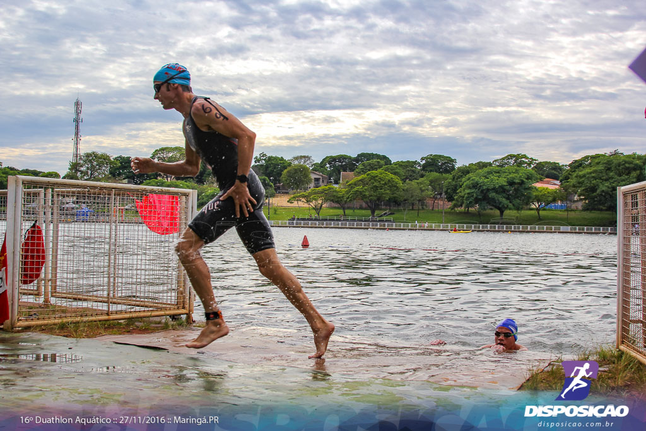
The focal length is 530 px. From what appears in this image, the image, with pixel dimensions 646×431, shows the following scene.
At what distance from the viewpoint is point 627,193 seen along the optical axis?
4.24 m

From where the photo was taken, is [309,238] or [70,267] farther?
[309,238]

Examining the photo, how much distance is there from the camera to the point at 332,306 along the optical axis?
841 cm

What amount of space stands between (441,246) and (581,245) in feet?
39.0

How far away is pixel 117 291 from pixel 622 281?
4927 millimetres

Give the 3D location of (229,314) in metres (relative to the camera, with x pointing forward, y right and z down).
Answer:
(7.19, -1.27, 1.34)

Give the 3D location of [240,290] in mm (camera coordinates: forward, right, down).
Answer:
(10195, -1578, 1439)

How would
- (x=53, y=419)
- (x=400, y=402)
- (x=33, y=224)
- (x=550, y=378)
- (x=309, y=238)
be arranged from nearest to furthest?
(x=53, y=419) → (x=400, y=402) → (x=550, y=378) → (x=33, y=224) → (x=309, y=238)

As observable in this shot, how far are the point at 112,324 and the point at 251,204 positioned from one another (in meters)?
2.45

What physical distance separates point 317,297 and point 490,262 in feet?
41.2

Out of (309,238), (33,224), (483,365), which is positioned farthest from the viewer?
(309,238)

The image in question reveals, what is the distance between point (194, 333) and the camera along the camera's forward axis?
4.93 m

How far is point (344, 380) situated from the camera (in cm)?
325

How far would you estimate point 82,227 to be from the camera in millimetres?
5238

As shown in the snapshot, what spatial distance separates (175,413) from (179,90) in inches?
88.3

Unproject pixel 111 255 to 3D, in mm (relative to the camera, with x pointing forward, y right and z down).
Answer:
(5543, -2199, 421)

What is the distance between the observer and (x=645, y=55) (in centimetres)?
240

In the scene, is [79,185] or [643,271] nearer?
[643,271]

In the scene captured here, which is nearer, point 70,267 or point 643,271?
point 643,271

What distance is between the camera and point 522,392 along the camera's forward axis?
308 cm

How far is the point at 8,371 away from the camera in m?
3.10

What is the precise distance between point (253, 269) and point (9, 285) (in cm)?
1035

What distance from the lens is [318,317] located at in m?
4.08
